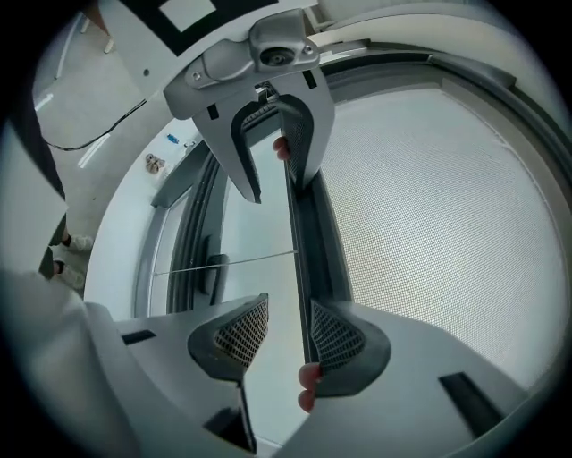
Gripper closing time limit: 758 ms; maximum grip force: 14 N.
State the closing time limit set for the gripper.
The gripper's closing time limit is 758 ms.

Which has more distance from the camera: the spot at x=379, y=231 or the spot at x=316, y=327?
the spot at x=379, y=231

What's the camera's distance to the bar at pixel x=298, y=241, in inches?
around 4.8 in

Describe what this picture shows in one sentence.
A fisheye view shows gripper jaws around a long dark edge or strip, with fingertips visible beside it, a pale textured panel to the right and a floor with someone's shoes at the left.

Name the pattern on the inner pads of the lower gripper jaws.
A grid-like lattice

